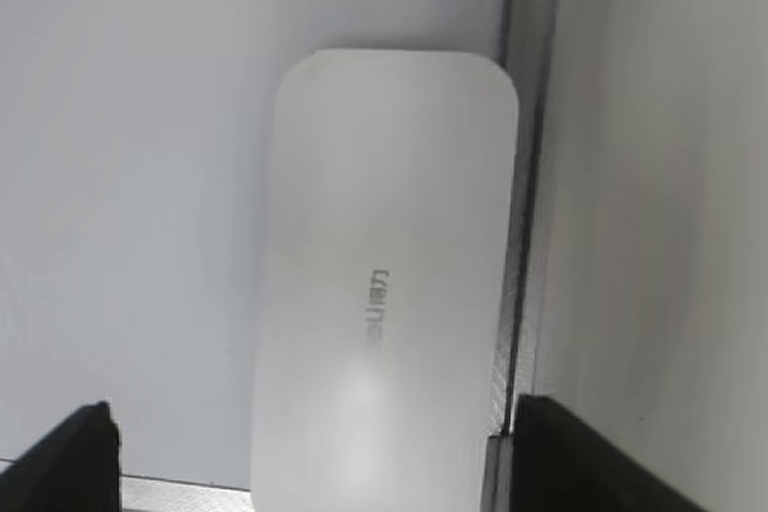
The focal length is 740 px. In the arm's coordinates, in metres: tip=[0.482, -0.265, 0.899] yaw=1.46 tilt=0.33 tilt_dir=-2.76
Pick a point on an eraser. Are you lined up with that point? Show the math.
Eraser: at (380, 301)
Spot straight below the gripper: (352, 350)
Error right in the image ~ 0.008 m
Error up in the image ~ 0.014 m
Image right, in the arm's axes = (cos(yaw), sin(yaw)) = (cos(1.46), sin(1.46)) = (0.111, 0.994)
Image up, in the arm's axes = (-sin(yaw), cos(yaw)) = (-0.994, 0.111)
Move = error right * image right + error up * image up = 0.008 * (0.111, 0.994) + 0.014 * (-0.994, 0.111) = (-0.013, 0.010) m
Goal = tip + move = (0.482, -0.265) + (-0.013, 0.010) = (0.469, -0.255) m
Distance to move = sqrt((-0.013)**2 + 0.010**2) = 0.016 m
Lined up (within 0.02 m)? 0.016 < 0.02, so yes
